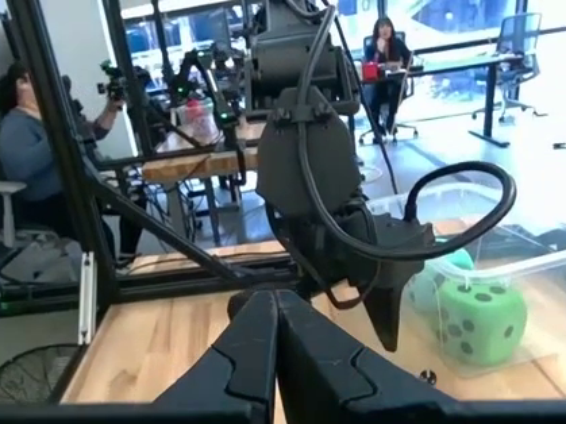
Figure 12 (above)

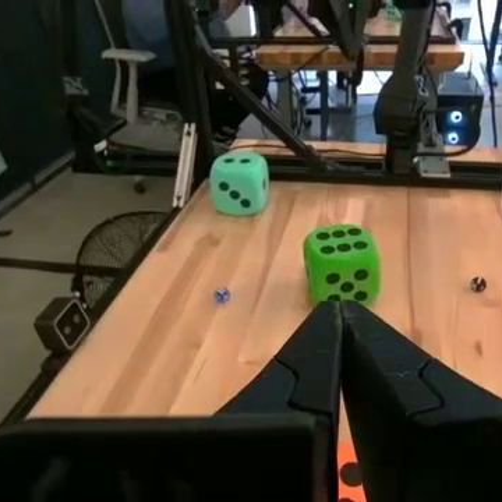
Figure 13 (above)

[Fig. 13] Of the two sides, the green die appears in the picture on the right.
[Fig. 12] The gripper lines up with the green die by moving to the right.
